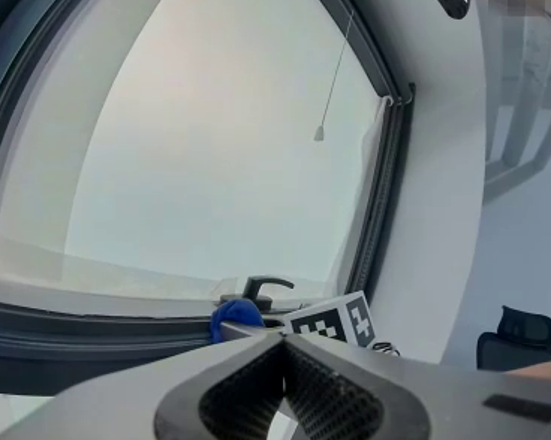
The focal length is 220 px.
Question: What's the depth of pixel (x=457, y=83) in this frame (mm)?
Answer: about 592 millimetres

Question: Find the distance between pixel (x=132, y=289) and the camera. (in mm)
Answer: about 277 millimetres

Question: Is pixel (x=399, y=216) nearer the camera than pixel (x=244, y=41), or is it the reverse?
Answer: pixel (x=244, y=41)

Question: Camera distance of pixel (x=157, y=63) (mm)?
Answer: about 245 millimetres

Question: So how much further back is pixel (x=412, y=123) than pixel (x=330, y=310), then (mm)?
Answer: about 489 millimetres

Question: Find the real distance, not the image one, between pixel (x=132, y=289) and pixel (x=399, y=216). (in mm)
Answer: about 716 millimetres

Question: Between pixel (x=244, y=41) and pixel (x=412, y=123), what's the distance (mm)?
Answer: about 661 millimetres

